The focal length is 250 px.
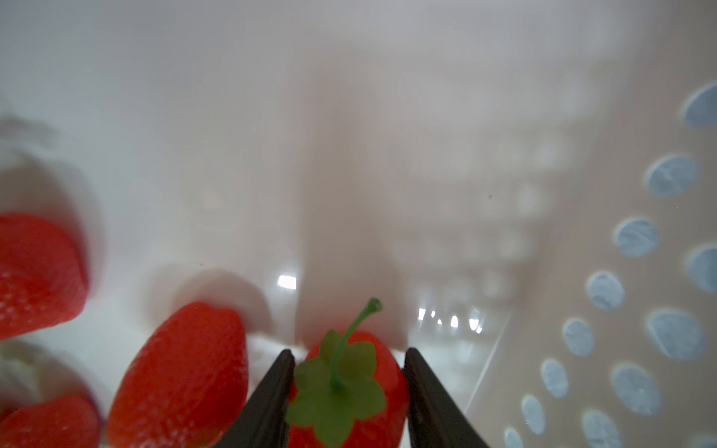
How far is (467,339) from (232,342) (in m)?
0.091

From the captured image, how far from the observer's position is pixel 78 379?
0.381ft

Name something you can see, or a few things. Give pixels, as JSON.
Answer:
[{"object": "strawberry", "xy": [349, 388]}]

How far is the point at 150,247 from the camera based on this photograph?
0.093m

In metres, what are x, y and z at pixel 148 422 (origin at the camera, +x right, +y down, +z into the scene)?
(-0.060, 0.056, 0.073)

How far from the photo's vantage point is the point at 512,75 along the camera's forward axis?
73mm

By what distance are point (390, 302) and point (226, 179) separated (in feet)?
0.237

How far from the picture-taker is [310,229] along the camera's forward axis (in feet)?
0.295

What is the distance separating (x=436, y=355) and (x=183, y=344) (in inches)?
3.72

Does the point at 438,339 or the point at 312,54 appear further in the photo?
the point at 438,339

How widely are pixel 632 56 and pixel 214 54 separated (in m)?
0.119

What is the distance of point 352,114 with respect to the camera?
0.255 ft

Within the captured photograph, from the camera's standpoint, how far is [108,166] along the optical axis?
0.084 metres

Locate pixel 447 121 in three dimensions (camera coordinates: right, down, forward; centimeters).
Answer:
(3.0, -2.9, 7.7)

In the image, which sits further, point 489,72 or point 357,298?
point 357,298

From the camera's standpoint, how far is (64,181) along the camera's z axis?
0.282 ft

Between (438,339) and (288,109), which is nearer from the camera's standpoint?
(288,109)

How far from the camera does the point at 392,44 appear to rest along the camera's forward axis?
72 millimetres
